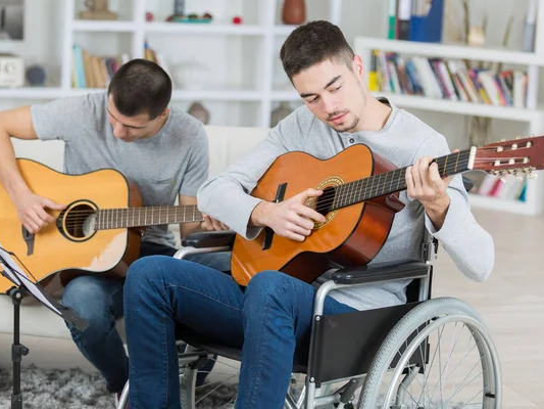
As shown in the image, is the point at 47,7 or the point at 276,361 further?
the point at 47,7

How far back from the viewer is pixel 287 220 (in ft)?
7.33

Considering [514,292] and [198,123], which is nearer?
[198,123]

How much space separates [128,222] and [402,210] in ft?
2.63

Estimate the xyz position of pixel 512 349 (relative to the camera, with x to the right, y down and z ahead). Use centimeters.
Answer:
(81, 49, 344)

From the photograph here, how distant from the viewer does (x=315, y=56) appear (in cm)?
222

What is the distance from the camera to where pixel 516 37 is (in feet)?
19.6

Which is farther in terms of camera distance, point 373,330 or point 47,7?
point 47,7

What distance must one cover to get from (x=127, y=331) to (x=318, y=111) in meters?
0.64

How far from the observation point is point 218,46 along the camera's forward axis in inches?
234

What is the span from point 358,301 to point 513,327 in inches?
61.9

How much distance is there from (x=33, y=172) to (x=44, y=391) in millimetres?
612

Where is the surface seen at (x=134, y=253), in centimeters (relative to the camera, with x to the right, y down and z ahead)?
(-37, 13, 272)

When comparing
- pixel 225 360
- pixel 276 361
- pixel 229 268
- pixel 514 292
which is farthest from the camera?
pixel 514 292

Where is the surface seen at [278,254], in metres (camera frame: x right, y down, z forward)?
(0.01, 0.11, 2.31)

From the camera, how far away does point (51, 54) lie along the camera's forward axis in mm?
5554

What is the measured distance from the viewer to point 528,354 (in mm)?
3401

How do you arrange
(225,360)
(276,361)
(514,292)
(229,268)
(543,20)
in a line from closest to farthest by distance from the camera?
1. (276,361)
2. (229,268)
3. (225,360)
4. (514,292)
5. (543,20)

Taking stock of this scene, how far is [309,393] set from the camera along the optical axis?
2.07 metres

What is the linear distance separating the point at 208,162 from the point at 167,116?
18cm

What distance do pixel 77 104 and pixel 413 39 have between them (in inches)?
131

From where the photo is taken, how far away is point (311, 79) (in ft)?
7.29

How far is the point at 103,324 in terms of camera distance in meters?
2.57
